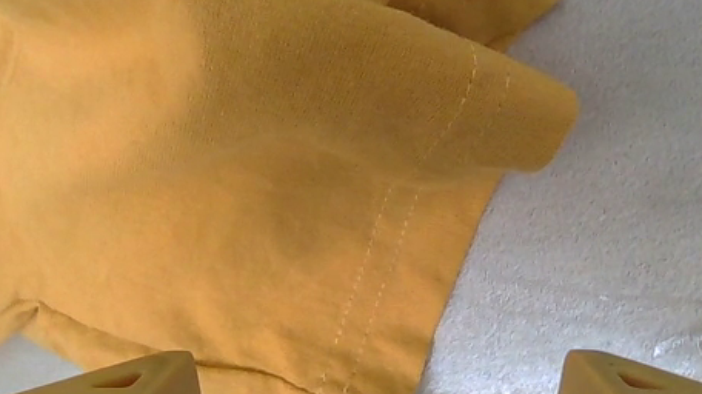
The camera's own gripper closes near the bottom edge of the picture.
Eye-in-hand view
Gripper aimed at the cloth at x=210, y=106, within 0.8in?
No
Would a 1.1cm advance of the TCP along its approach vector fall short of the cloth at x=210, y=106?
Yes
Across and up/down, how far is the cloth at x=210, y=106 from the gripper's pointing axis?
Left 1.1in; up 1.4in
